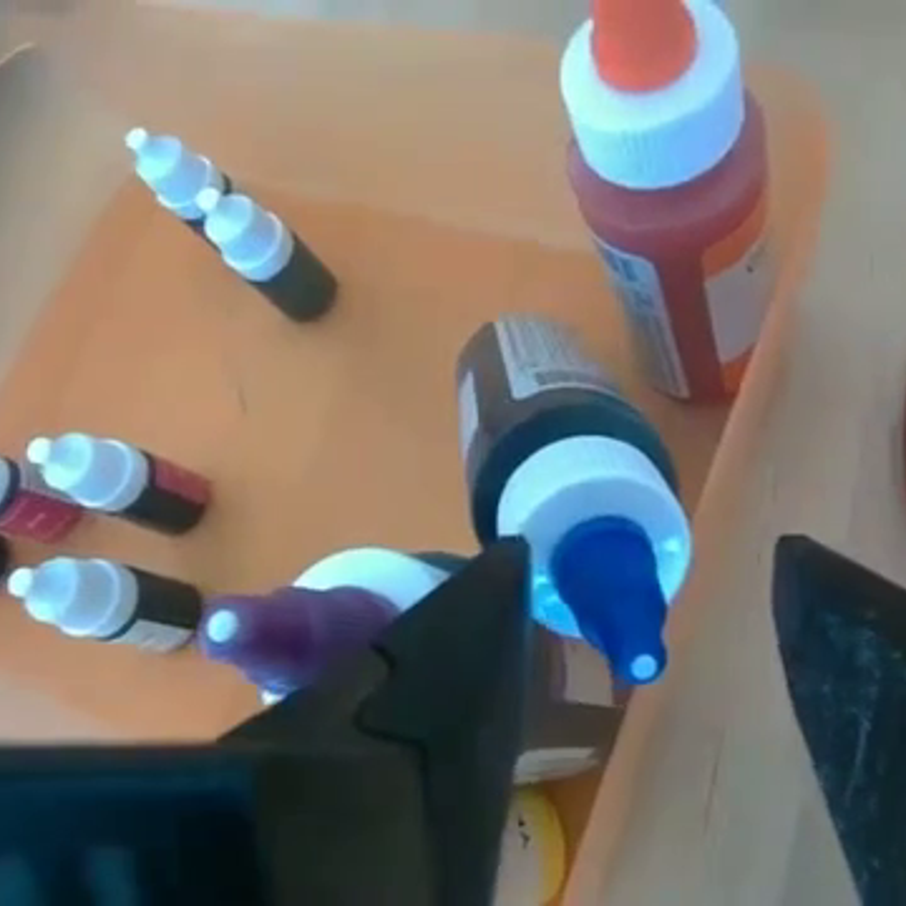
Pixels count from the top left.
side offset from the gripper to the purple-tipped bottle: left by 39 mm
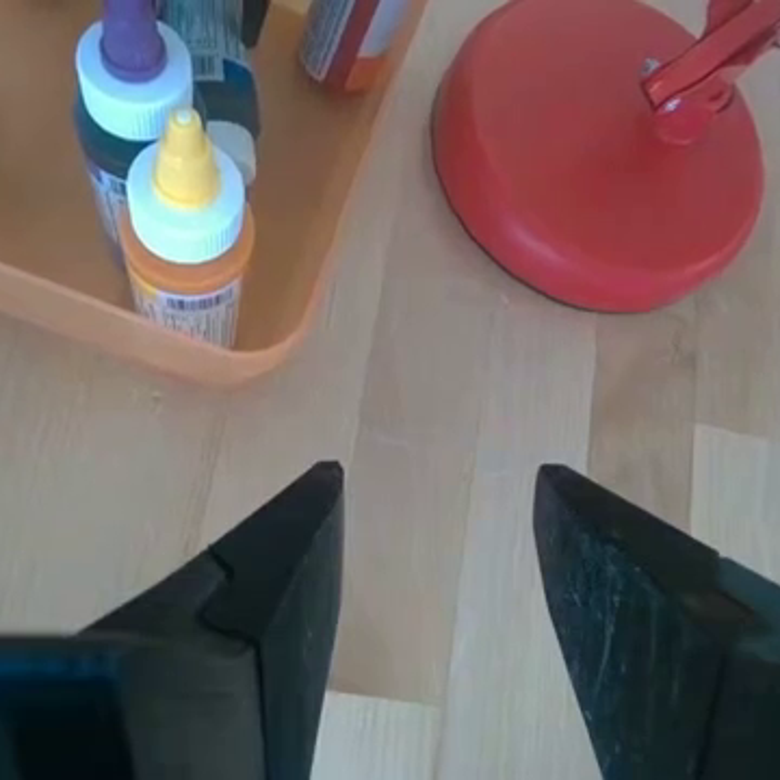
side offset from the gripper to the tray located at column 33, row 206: left by 132 mm
